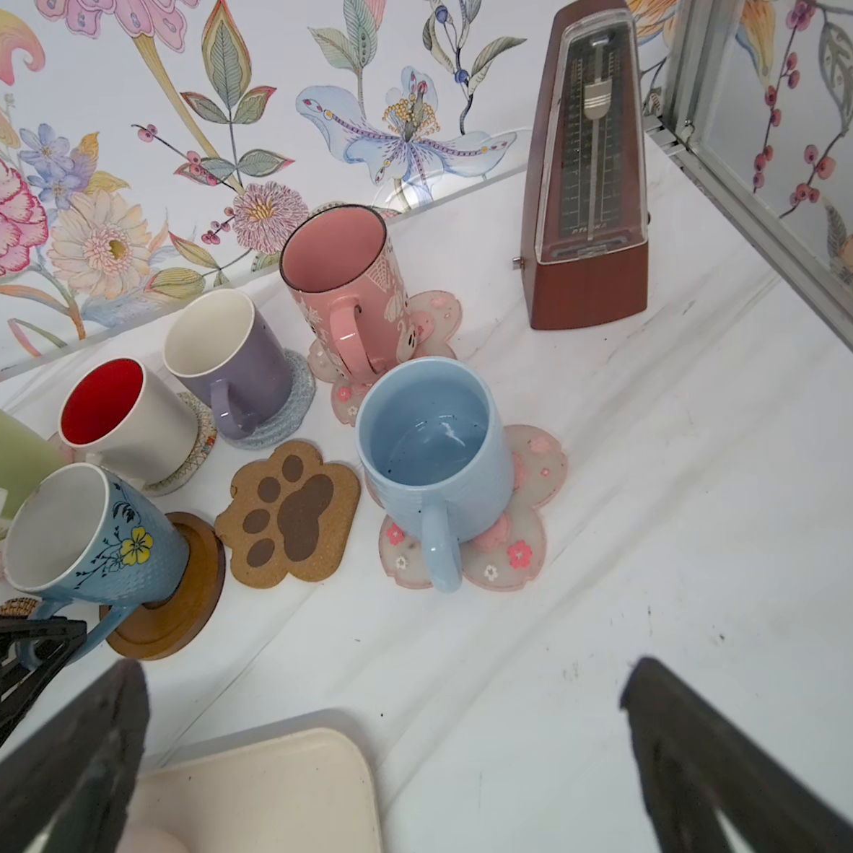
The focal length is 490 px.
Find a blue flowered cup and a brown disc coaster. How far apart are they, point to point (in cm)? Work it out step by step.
Blue flowered cup: at (96, 540), depth ~ 30.0 cm
Brown disc coaster: at (186, 600), depth ~ 38.1 cm
Offset in the image plane ~ 6.8 cm
Depth offset = 38.1 - 30.0 = 8.1 cm
Total distance = sqrt(offset in the image plane**2 + depth offset**2) = sqrt(6.8**2 + 8.1**2) = 10.6 cm
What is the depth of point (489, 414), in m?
0.293
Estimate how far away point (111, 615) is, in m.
0.347
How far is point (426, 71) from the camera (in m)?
0.488
